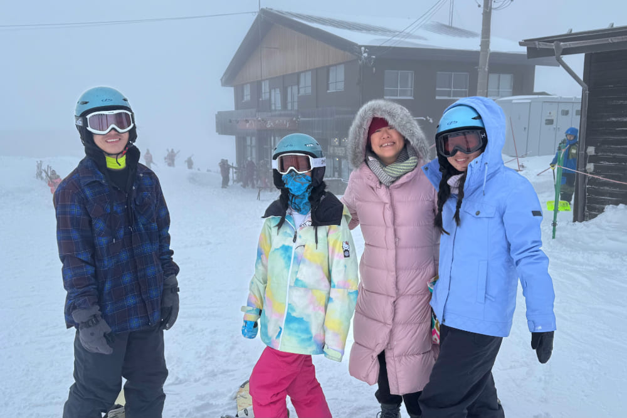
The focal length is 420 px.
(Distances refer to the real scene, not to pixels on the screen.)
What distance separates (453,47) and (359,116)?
17.1 m

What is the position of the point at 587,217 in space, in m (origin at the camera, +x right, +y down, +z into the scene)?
(5.66, 0.18, 8.70)

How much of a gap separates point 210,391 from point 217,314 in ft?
5.43

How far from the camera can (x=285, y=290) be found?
2467 millimetres

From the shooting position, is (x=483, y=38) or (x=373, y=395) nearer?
(x=373, y=395)

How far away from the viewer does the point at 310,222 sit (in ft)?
8.11

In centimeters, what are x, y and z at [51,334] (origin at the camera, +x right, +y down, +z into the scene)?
(-270, 130, 435)

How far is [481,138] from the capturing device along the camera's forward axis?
2254 millimetres

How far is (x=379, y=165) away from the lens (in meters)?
2.66

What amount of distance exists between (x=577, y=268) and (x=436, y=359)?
4651 millimetres

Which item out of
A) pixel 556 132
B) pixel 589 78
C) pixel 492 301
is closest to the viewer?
pixel 492 301

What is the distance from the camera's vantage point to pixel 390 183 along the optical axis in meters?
2.59

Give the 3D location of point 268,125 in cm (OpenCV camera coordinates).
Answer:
(-221, -405, 2045)

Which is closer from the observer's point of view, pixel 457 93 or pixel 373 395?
pixel 373 395

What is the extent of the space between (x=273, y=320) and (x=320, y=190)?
82 cm

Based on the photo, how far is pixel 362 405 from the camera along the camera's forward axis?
3055mm

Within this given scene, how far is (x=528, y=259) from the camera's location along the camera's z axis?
2.00 m

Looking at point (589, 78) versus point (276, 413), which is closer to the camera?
point (276, 413)

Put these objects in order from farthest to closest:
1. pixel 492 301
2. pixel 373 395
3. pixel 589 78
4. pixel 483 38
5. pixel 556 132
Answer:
pixel 556 132, pixel 483 38, pixel 589 78, pixel 373 395, pixel 492 301

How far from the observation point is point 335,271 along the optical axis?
7.87 ft

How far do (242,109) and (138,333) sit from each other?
24357 millimetres

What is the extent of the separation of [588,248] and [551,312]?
5917 millimetres

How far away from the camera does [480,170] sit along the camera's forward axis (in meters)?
2.19
